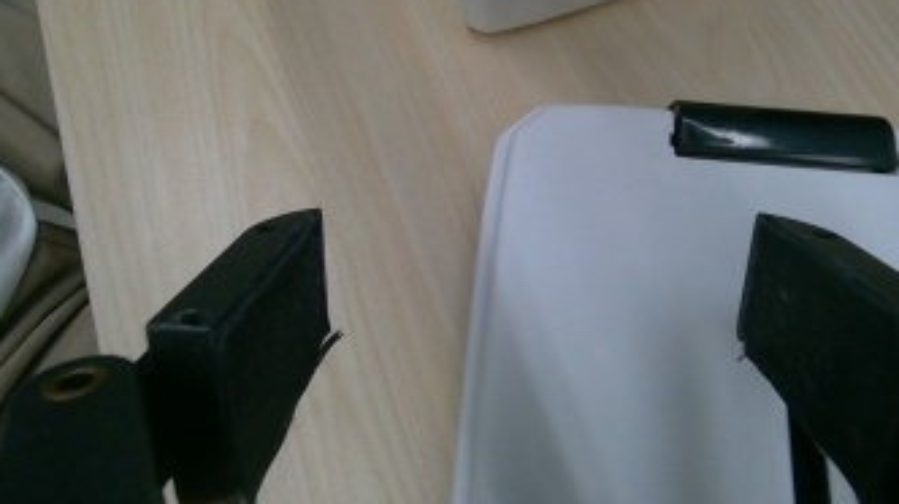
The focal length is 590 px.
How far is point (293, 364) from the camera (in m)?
0.084
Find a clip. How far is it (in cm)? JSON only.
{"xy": [781, 134], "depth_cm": 18.2}
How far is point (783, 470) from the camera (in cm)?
15.3
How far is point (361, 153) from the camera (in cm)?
21.5
